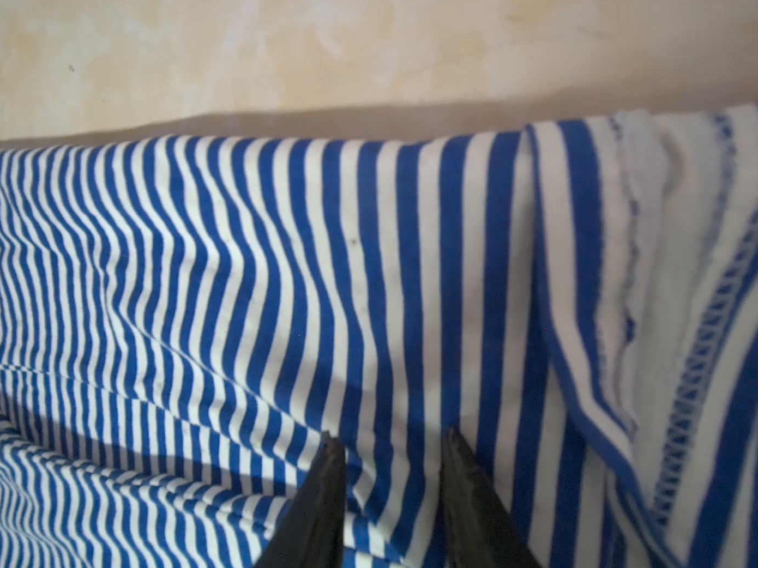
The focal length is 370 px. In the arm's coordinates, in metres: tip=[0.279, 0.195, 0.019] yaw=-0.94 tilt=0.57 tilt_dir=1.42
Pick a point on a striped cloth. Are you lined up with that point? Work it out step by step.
Striped cloth: pixel (154, 307)
Where the gripper would land: (397, 446)
Error right in the image: about -0.087 m
Error up in the image: about 0.029 m
Image right, in the arm's axes = (cos(yaw), sin(yaw)) = (cos(-0.94), sin(-0.94)) = (0.590, -0.808)
Image up, in the arm's axes = (-sin(yaw), cos(yaw)) = (0.808, 0.590)
Move = error right * image right + error up * image up = -0.087 * (0.590, -0.808) + 0.029 * (0.808, 0.590) = (-0.028, 0.087) m
New position = tip + move = (0.279, 0.195) + (-0.028, 0.087) = (0.251, 0.282) m
Distance to move = sqrt((-0.028)^2 + 0.087^2) = 0.091 m
Lined up (within 0.02 m)? 0.091 >= 0.02, so no
